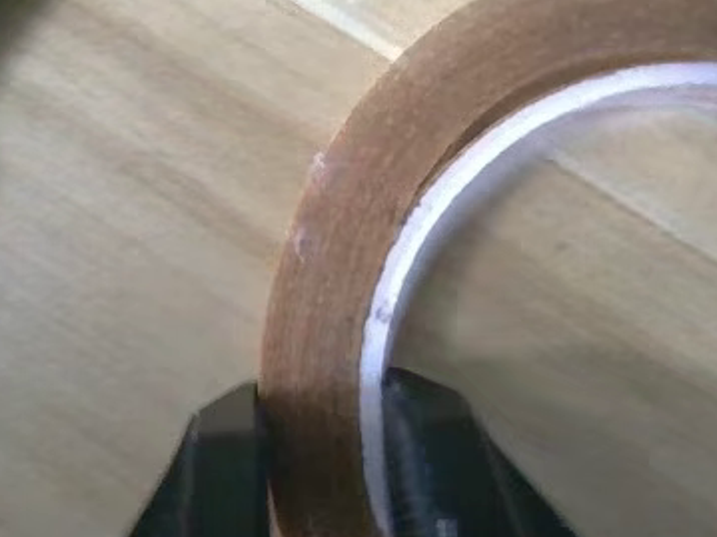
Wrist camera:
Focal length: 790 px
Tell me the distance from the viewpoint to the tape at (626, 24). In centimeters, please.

About 10.8 cm from the camera.

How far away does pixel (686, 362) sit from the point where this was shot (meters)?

Around 0.112 m.

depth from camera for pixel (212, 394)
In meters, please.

About 0.106 m from the camera.

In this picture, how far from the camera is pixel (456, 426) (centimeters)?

Roughly 8.8 cm from the viewpoint.

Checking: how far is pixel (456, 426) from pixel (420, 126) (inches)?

Straight line: 1.5 in.

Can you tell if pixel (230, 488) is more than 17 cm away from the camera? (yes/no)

no

